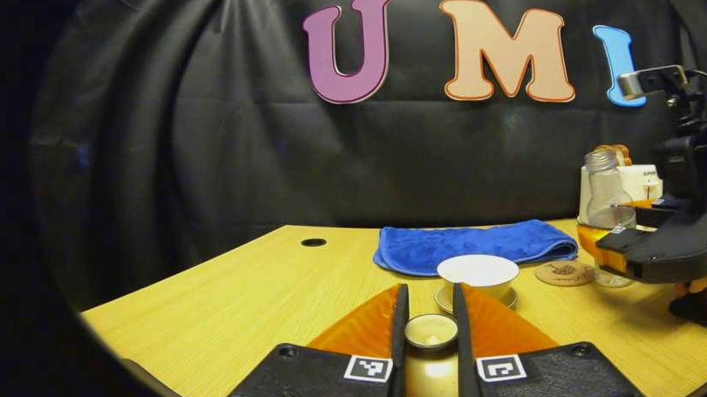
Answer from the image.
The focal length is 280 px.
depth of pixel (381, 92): 0.584 meters
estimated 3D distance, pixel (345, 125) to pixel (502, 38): 0.465 meters
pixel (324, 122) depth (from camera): 0.630 meters
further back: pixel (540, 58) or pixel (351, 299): pixel (540, 58)
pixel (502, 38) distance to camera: 0.483 meters
